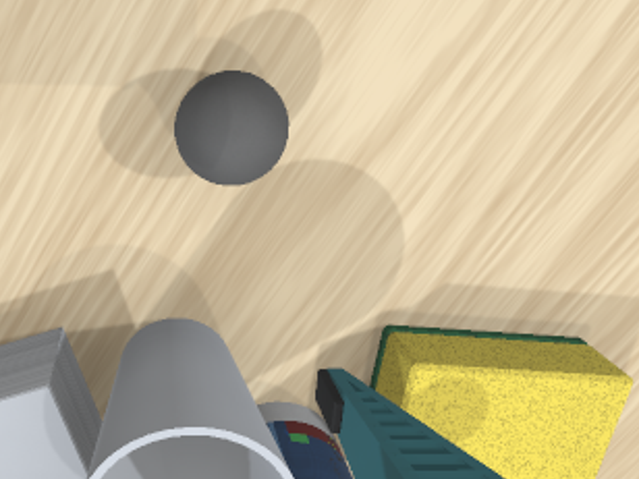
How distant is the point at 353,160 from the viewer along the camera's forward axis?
287 mm

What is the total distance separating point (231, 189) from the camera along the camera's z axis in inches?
10.90

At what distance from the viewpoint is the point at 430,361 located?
0.958ft

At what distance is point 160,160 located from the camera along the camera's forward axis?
0.867 ft

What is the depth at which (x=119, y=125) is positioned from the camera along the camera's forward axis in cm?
25.5

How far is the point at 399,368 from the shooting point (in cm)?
29.9
